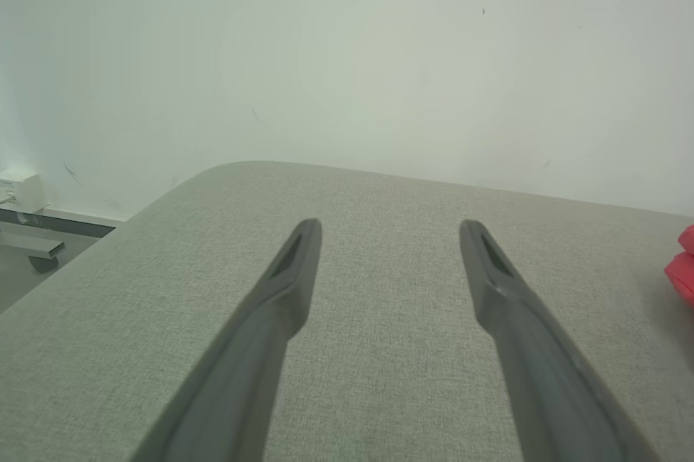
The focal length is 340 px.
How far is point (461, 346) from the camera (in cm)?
24.7
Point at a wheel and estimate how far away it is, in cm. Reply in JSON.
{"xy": [43, 264], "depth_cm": 72.2}
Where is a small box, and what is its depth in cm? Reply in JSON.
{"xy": [17, 182], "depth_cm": 76.3}
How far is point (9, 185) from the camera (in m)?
0.767
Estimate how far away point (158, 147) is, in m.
0.728
